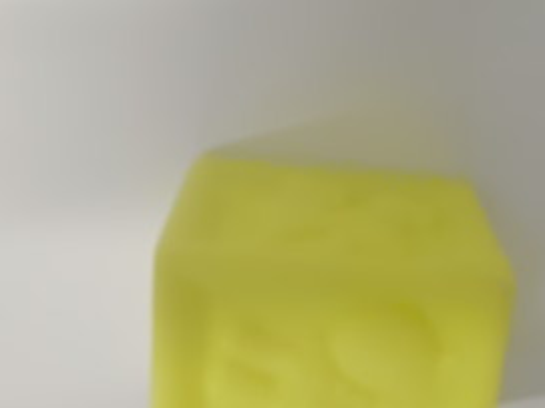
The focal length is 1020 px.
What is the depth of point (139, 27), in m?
0.19
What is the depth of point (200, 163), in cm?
19.3
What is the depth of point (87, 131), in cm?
19.9
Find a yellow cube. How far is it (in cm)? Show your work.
Location: (332, 302)
Edge pixels: (155, 355), (497, 383)
Apparent size = √((497 − 155)² + (383 − 355)²) = 343 px
True size ≈ 5.2 cm
Distance from the camera = focal length × true size / apparent size = 1020 × 5.2 / 343 = 15.5 cm
